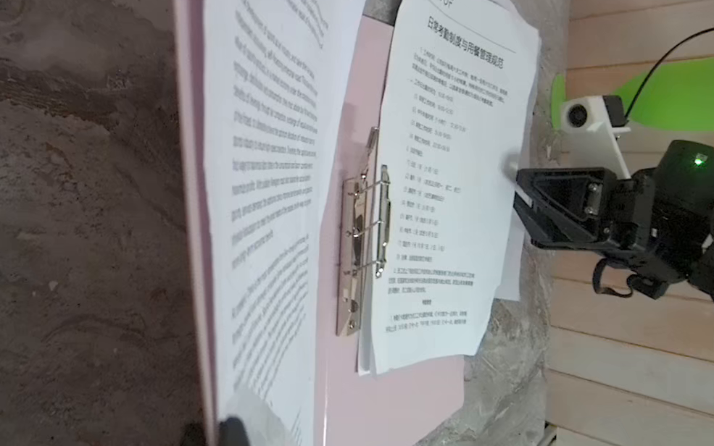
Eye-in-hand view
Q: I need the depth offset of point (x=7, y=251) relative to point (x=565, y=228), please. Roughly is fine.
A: about -38 cm
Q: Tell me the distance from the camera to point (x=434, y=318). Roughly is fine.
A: about 47 cm
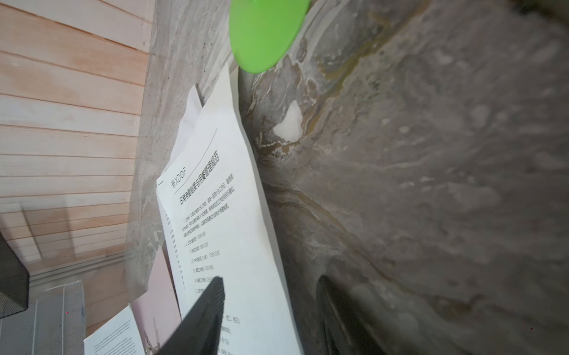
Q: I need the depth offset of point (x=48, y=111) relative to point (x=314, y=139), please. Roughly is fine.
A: about 28 cm
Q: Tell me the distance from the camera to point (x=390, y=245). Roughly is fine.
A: about 7 cm
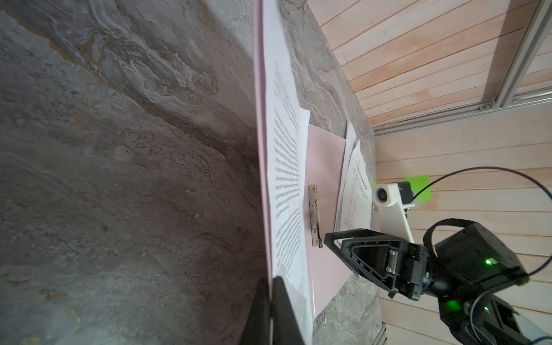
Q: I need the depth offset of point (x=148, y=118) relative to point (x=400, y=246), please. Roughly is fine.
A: about -10 cm
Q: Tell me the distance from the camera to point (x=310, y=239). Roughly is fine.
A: about 32 cm
